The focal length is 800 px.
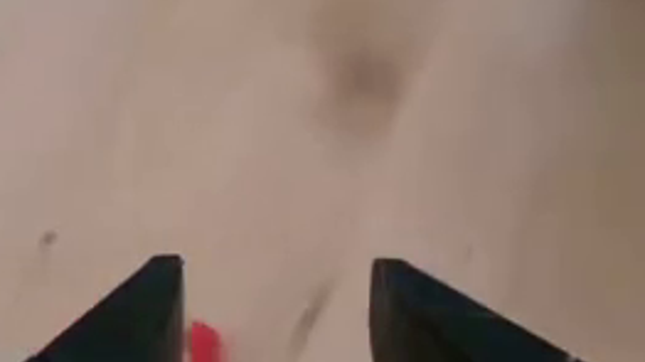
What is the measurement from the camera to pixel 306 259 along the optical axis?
25.9 centimetres

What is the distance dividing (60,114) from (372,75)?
0.372 ft

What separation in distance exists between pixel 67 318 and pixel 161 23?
118 millimetres

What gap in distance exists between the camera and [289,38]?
11.72 inches

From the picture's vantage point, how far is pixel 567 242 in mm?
270

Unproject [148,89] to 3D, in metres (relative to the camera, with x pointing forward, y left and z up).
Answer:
(0.283, 0.063, 0.033)

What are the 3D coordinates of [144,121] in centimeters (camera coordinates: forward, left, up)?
(27.6, 6.3, 2.1)

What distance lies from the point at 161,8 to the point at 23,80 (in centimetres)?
5.9

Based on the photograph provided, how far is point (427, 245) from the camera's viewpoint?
265 mm

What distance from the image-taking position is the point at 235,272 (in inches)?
10.02

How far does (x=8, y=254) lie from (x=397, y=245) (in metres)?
0.126

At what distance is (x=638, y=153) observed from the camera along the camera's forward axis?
0.287 metres

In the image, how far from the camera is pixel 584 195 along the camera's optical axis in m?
0.278

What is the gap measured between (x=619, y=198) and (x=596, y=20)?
0.073m

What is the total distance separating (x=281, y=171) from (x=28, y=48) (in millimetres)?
107

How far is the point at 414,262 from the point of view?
26.2cm

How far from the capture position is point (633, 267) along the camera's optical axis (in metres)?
0.268

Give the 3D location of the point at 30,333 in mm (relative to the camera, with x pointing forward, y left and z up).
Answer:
(239, 91, -48)
